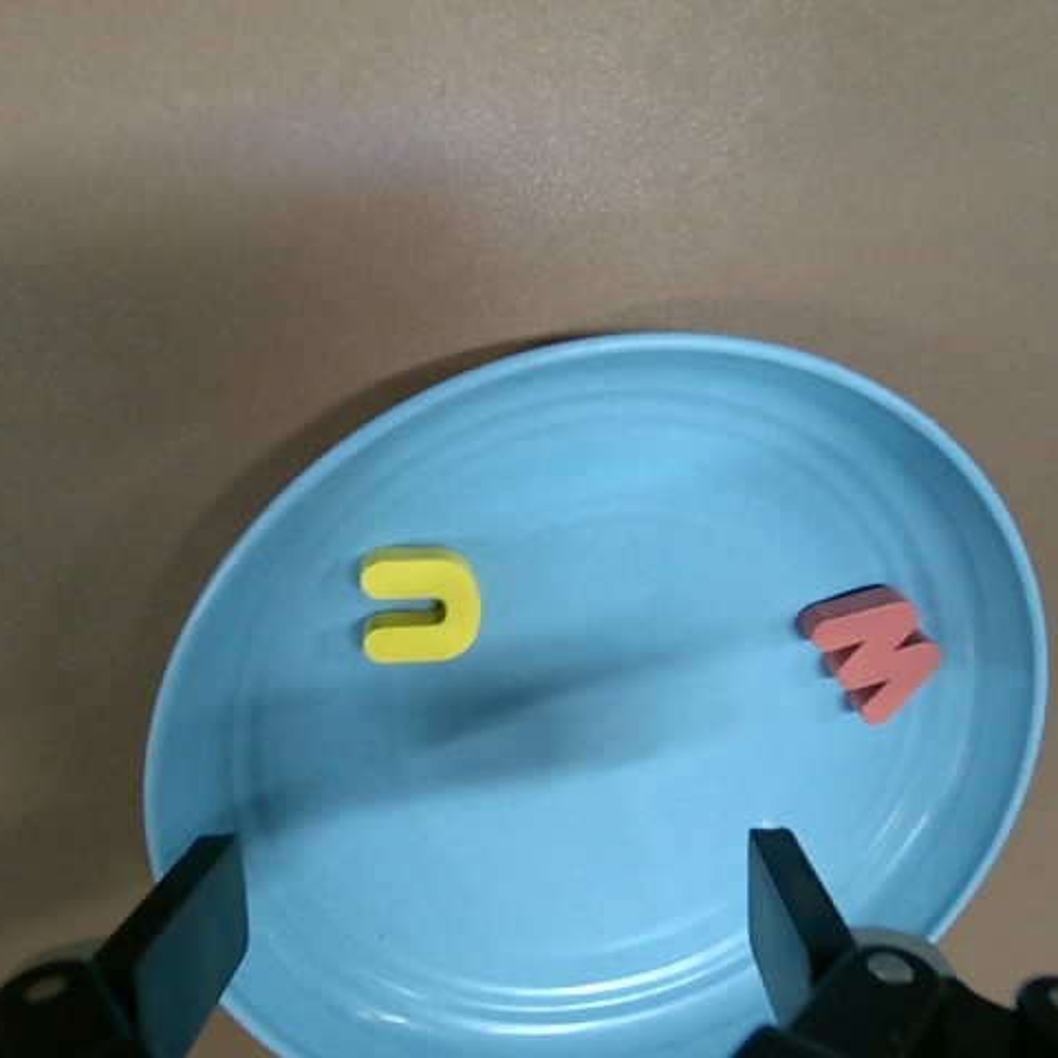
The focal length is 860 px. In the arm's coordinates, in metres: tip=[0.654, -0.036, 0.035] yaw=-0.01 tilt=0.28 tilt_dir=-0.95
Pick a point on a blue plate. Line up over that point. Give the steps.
Blue plate: pixel (494, 838)
Going straight down, the gripper lands at: (480, 739)
Error right in the image ~ 0.002 m
Error up in the image ~ -0.028 m
Image right, in the arm's axes = (cos(yaw), sin(yaw)) = (cos(-0.01), sin(-0.01)) = (1.000, -0.010)
Image up, in the arm's axes = (-sin(yaw), cos(yaw)) = (0.010, 1.000)
Move = error right * image right + error up * image up = 0.002 * (1.000, -0.010) + (-0.028) * (0.010, 1.000) = (0.002, -0.028) m
New position = tip + move = (0.654, -0.036) + (0.002, -0.028) = (0.656, -0.064) m
Length of the move = sqrt(0.002**2 + (-0.028)**2) = 0.028 m
Already lined up (within 0.02 m)? 0.028 >= 0.02, so no
